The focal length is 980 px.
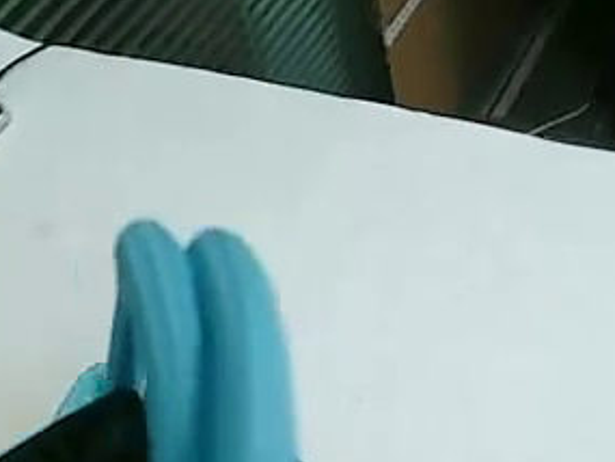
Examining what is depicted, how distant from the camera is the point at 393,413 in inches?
18.19

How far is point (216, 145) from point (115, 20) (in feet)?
1.224

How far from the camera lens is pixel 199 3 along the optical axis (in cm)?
99.7

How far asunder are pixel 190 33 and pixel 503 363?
0.629 metres

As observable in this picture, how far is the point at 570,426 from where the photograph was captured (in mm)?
443

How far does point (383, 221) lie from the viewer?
53.1 cm

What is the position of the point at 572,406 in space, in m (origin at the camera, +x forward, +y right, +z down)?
(0.449, 0.115, 0.078)

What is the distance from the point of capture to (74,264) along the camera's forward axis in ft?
1.814

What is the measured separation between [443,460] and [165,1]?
0.643m

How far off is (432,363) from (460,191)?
10.4 cm

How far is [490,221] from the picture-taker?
0.518 m

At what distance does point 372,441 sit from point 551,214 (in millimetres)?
152

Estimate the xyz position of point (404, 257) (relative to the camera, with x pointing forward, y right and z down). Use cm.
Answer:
(51.5, 4.9, 1.4)

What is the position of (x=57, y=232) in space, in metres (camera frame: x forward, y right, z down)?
(0.570, -0.149, 0.000)

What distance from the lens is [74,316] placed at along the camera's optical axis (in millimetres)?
527

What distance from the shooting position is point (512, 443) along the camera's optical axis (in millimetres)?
442

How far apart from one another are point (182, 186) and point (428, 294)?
165 mm

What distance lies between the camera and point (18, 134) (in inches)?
24.78
